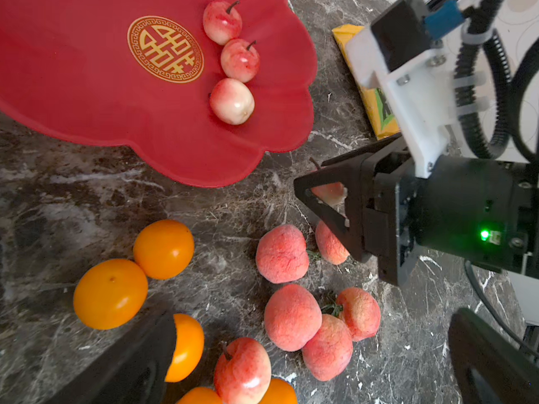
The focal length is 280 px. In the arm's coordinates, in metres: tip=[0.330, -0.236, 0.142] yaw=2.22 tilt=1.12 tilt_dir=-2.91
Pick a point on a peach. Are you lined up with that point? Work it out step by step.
Peach: at (293, 318)
Going straight down, the gripper lands at: (197, 326)
Gap right in the image ≈ 0.064 m
Gap up in the image ≈ 0.004 m
Image right, in the arm's axes = (cos(yaw), sin(yaw)) = (cos(2.22), sin(2.22)) = (-0.605, 0.797)
Image up, in the arm's axes = (-sin(yaw), cos(yaw)) = (-0.797, -0.605)
Move = gap right × image right + gap up × image up = 0.064 × (-0.605, 0.797) + 0.004 × (-0.797, -0.605) = (-0.042, 0.049) m
Target = tip + move = (0.330, -0.236) + (-0.042, 0.049) = (0.288, -0.187) m
Length of the move = √((-0.042)² + 0.049²) = 0.065 m
Lined up (within 0.02 m)? 0.065 ≥ 0.02, so no
